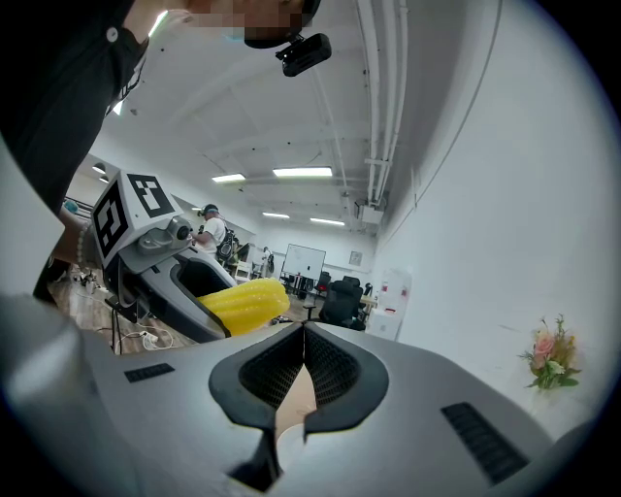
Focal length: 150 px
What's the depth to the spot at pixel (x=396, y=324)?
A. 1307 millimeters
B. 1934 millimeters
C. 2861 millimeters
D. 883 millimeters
A
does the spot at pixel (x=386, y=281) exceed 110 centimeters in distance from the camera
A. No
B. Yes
B
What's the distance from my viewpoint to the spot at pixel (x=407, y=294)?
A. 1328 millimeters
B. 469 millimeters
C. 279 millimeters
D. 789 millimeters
A
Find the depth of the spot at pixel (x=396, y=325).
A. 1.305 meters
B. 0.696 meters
A
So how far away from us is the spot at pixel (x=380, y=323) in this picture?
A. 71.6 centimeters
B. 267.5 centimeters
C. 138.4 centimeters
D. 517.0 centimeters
C
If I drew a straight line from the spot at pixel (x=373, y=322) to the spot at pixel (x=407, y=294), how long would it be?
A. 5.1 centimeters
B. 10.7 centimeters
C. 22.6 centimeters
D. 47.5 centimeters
D
